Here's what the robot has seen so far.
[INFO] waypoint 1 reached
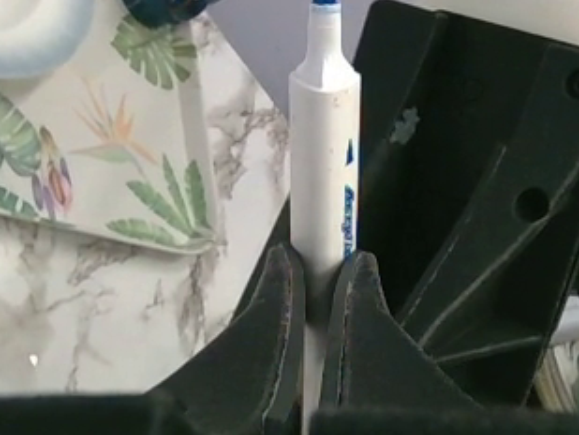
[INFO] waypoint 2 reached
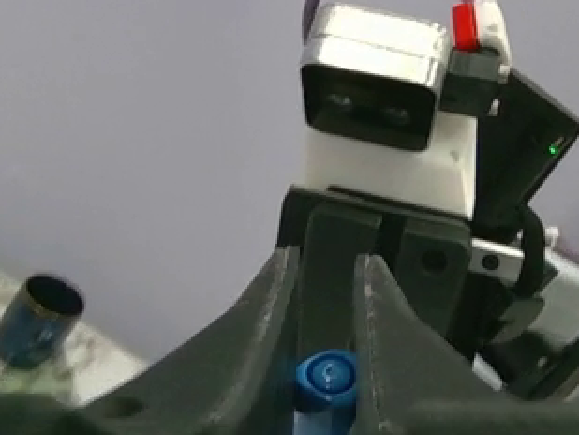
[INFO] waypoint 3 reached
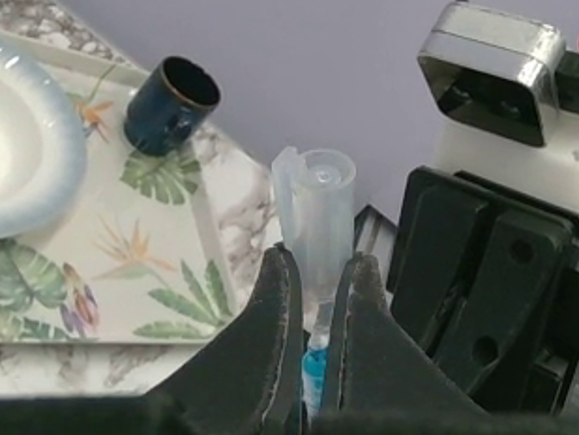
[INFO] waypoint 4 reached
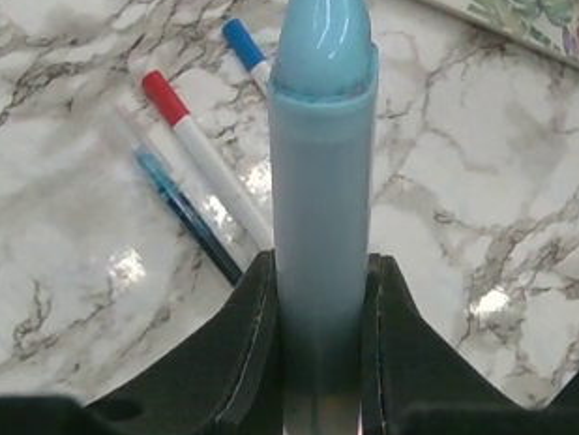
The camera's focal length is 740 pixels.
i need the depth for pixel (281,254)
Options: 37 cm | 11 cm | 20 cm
11 cm

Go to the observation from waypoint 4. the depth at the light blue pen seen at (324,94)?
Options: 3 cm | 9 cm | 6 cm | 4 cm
9 cm

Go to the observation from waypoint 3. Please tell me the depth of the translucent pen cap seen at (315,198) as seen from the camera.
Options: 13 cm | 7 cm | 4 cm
13 cm

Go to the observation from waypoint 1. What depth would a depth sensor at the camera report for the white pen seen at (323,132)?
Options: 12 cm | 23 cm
12 cm

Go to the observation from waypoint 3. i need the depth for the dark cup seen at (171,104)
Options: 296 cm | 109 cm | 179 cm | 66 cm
66 cm

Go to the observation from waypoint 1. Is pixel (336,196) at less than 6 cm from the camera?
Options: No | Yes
No

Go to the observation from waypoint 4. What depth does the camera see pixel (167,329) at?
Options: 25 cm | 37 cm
37 cm

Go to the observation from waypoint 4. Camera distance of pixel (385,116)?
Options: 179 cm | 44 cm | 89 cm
44 cm

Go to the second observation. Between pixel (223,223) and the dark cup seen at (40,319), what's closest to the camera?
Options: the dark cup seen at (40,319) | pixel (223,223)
the dark cup seen at (40,319)

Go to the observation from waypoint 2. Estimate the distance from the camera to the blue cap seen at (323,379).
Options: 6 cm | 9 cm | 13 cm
13 cm

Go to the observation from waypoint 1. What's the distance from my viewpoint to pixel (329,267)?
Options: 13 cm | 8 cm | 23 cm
13 cm

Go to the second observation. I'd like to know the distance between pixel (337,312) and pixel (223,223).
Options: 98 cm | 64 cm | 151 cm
64 cm

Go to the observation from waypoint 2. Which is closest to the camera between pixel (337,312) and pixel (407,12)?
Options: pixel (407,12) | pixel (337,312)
pixel (337,312)

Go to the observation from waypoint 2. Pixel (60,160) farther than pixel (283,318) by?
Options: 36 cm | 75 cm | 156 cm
75 cm

